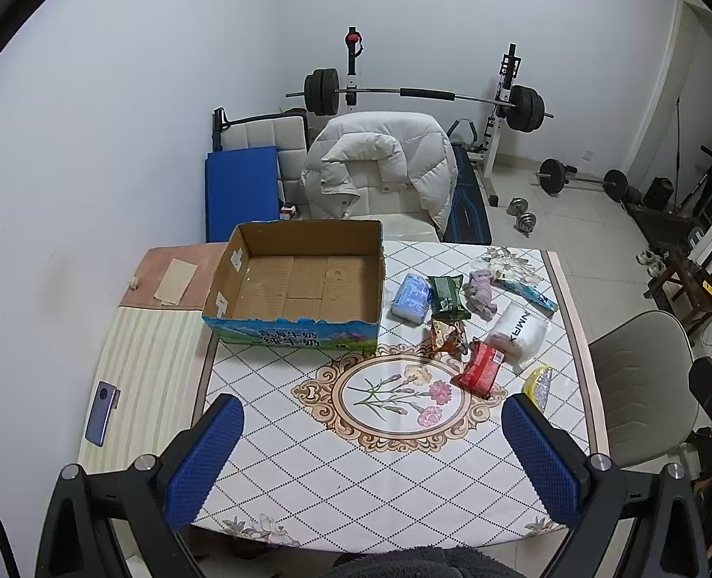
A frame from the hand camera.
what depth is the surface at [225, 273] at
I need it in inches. 24.0 inches.
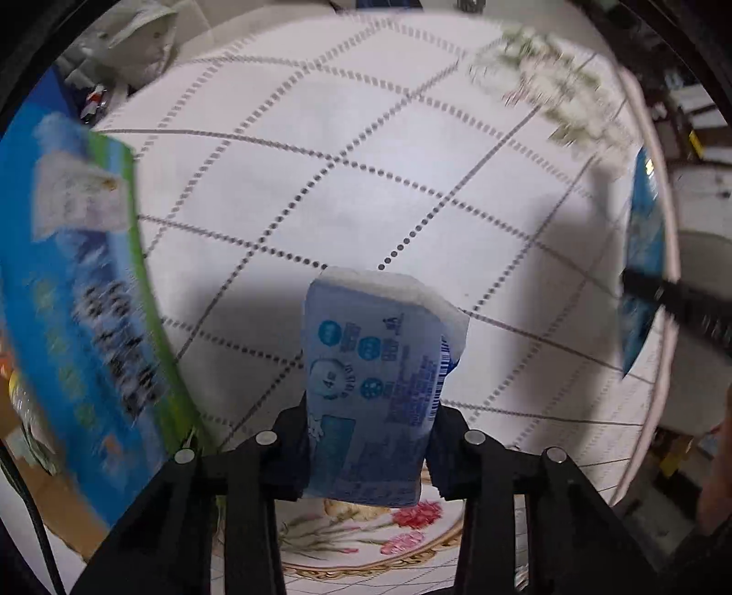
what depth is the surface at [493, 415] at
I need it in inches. 5.8 inches.
